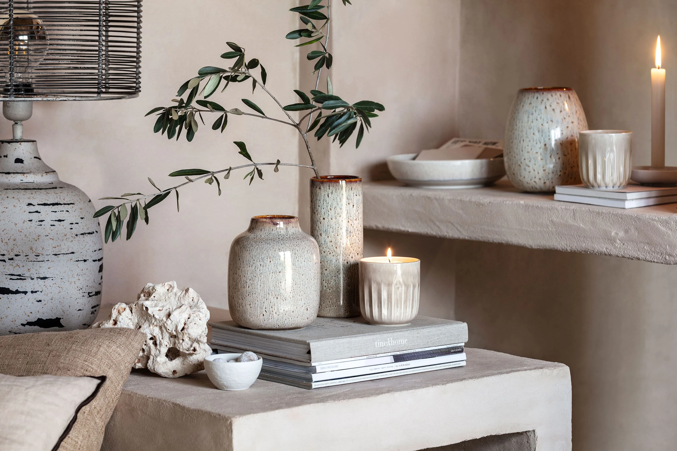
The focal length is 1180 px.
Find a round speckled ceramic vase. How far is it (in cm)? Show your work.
Position in the image: (338, 241)
Edge pixels: (336, 175), (341, 317)
Size in the image = √((341 − 336)² + (317 − 175)²) = 142 px
Actual size ≈ 20.8 cm
Depth = focal length × actual size / size in the image = 1180 × 20.8 / 142 = 172.8 cm
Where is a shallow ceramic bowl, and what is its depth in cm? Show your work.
Position in the image: (445, 171)
Edge pixels: (388, 168), (505, 174)
Size in the image = √((505 − 388)² + (174 − 168)²) = 117 px
Actual size ≈ 21.8 cm
Depth = focal length × actual size / size in the image = 1180 × 21.8 / 117 = 219.9 cm
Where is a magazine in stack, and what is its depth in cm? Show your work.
Position in the image: (347, 350)
Edge pixels: (215, 350), (463, 348)
Size in the image = √((463 − 215)² + (350 − 348)²) = 248 px
Actual size ≈ 34.1 cm
Depth = focal length × actual size / size in the image = 1180 × 34.1 / 248 = 162.2 cm
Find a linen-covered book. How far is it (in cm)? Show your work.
Position in the image: (341, 338)
Edge pixels: (213, 340), (467, 334)
Size in the image = √((467 − 213)² + (340 − 334)²) = 254 px
Actual size ≈ 35.1 cm
Depth = focal length × actual size / size in the image = 1180 × 35.1 / 254 = 163.1 cm
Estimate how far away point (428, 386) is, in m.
1.599
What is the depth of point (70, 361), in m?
1.548
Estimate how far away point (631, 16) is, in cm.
225.2
